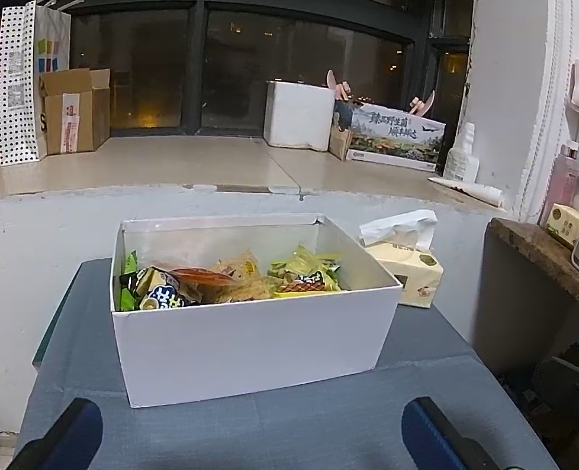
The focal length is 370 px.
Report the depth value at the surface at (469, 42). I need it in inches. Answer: around 34.9 in
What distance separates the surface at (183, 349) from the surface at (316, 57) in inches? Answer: around 40.9 in
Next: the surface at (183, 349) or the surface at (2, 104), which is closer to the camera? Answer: the surface at (183, 349)
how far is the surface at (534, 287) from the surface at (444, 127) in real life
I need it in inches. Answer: around 21.4 in
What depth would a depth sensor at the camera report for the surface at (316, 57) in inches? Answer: around 42.1 in
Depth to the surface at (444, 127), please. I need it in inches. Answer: around 38.4 in
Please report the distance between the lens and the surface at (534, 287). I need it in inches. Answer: around 36.2 in
